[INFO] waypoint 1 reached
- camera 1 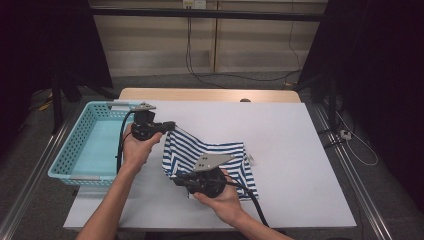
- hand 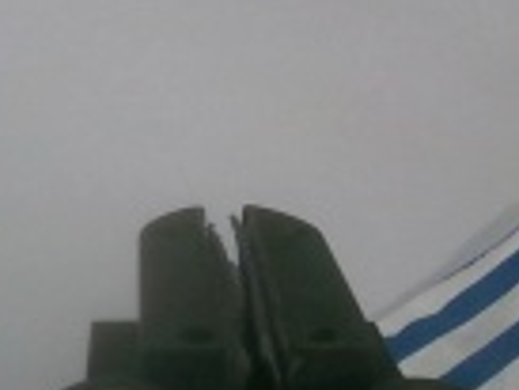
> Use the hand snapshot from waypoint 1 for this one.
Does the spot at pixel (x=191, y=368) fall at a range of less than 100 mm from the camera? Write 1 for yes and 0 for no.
1
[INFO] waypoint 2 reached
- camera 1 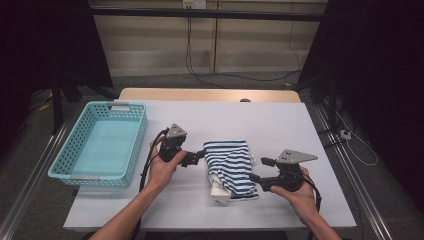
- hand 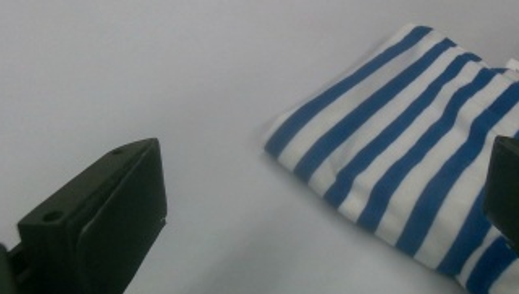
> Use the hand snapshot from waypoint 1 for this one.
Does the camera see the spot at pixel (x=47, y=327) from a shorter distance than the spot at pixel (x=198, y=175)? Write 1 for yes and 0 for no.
1
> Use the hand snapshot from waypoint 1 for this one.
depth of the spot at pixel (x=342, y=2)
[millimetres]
about 388 mm
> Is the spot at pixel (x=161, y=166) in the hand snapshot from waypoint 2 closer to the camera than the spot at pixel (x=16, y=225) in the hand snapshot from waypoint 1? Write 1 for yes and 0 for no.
1
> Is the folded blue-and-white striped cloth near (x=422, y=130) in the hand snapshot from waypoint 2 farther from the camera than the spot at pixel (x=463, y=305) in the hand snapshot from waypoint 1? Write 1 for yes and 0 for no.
0
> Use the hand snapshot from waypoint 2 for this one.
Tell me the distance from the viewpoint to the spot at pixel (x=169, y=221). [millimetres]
about 158 mm
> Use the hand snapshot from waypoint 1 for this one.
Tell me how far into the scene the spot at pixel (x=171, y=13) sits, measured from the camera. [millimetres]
about 336 mm
